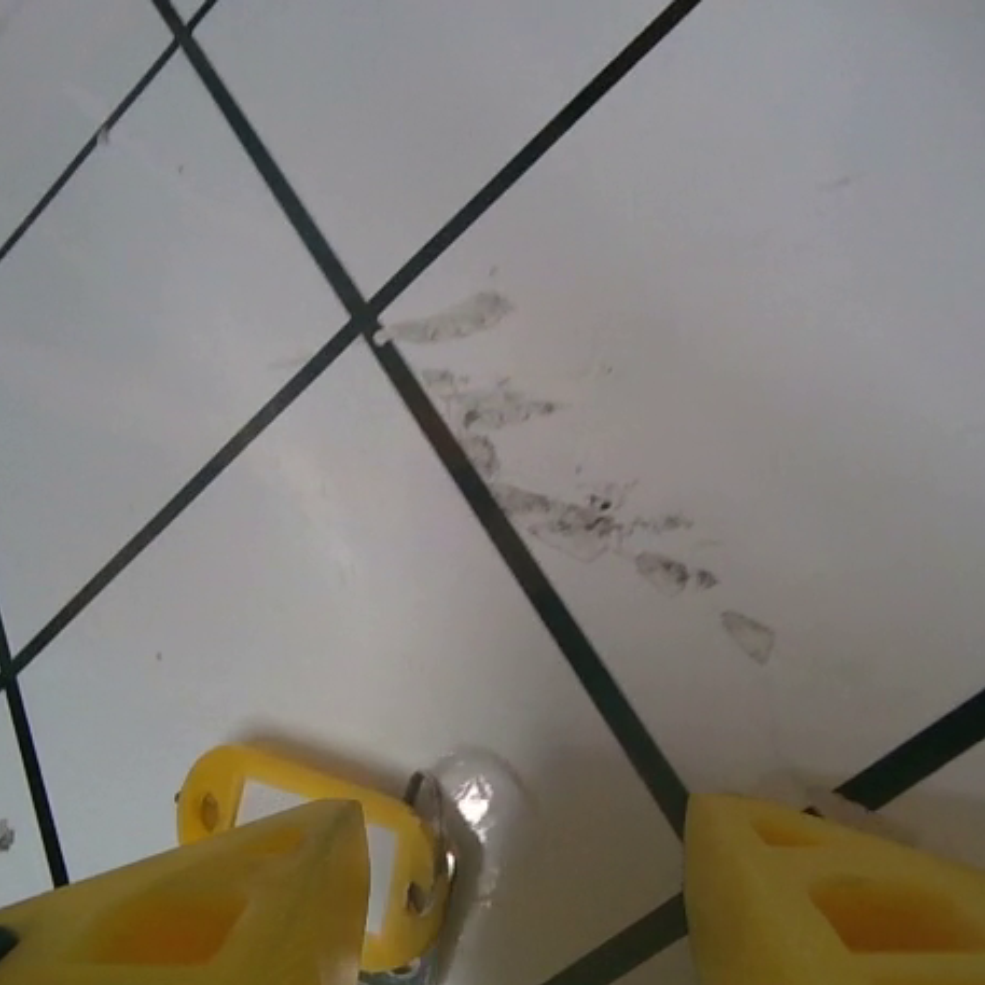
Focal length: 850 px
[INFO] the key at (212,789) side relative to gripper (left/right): left
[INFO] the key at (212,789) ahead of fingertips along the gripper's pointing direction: 27 millimetres
